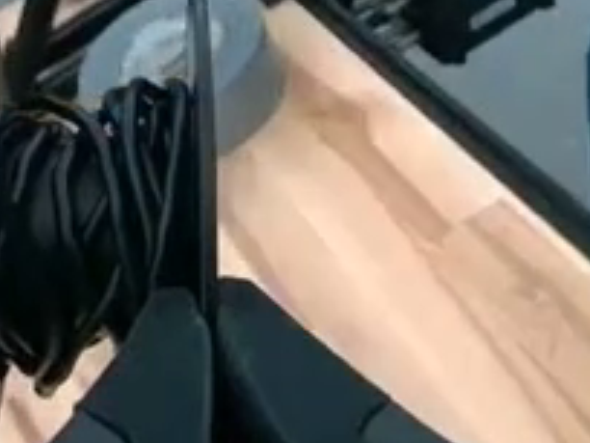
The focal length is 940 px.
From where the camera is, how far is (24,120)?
0.136 meters

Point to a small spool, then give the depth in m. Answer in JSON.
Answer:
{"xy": [56, 235], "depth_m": 0.128}

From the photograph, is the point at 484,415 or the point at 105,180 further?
the point at 484,415

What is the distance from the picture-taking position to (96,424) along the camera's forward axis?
7.0 cm

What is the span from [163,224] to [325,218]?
0.445 meters

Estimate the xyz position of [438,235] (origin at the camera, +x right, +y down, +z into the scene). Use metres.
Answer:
(0.075, 0.007, 0.536)

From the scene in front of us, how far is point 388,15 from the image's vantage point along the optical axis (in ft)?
2.716

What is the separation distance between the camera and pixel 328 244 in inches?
21.85

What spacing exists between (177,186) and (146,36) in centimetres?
56.1

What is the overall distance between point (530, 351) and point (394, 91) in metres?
0.205

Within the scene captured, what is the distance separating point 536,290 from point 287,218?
151 mm

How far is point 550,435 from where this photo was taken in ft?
1.483

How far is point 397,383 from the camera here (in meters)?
0.488

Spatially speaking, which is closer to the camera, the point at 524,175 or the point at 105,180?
the point at 105,180

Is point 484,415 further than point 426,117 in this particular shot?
No

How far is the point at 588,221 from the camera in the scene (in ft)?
1.693

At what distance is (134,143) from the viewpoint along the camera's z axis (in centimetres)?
12.9

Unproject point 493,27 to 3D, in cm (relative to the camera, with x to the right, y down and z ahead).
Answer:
(16.9, -17.2, 85.9)
